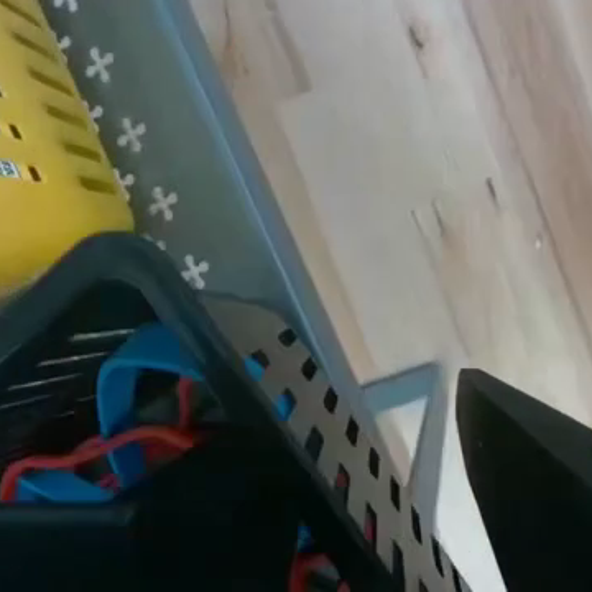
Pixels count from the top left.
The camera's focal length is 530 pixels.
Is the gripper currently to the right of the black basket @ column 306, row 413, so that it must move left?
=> yes
